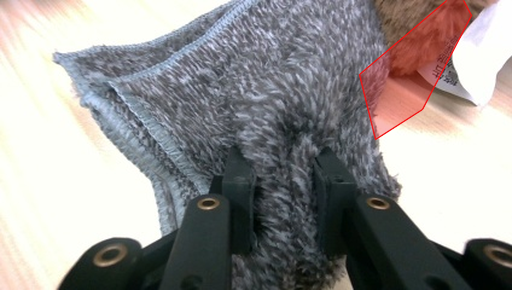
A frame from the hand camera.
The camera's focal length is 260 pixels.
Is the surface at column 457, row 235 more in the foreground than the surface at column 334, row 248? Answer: no
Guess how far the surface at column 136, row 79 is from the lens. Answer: From the viewpoint of this photo, the surface at column 136, row 79 is 0.110 metres away.
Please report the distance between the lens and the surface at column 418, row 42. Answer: The estimated depth of the surface at column 418, row 42 from the camera is 0.114 metres.
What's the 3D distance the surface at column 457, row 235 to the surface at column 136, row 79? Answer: Going straight from the surface at column 457, row 235 to the surface at column 136, row 79 covers 0.145 metres.
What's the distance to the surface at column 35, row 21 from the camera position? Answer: The camera sees the surface at column 35, row 21 at a depth of 0.164 metres.
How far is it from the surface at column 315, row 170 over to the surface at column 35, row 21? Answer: From the surface at column 315, row 170 to the surface at column 35, row 21 it is 0.196 metres.
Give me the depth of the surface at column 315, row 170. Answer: The surface at column 315, row 170 sits 0.083 metres from the camera.
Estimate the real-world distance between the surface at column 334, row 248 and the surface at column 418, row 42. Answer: As the crow flies, the surface at column 334, row 248 to the surface at column 418, row 42 is 0.096 metres.
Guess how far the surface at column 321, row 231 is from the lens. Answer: Along the camera's viewing axis, the surface at column 321, row 231 is 0.079 metres out.
